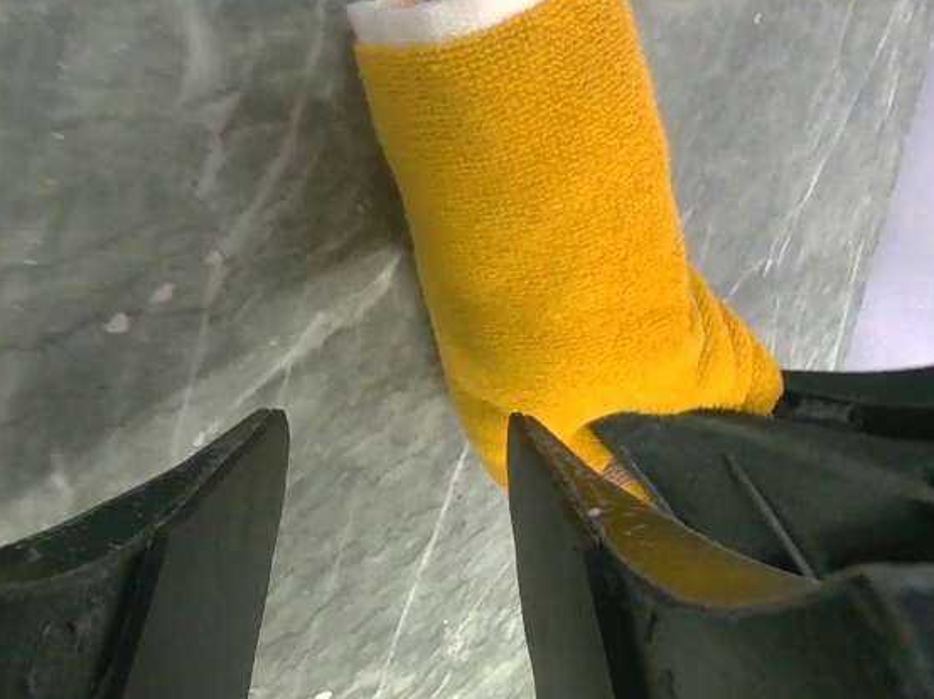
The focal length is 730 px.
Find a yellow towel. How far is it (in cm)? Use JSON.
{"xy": [584, 327], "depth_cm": 15.4}
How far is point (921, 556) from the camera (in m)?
0.173
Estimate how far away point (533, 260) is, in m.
0.149
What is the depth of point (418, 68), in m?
0.135
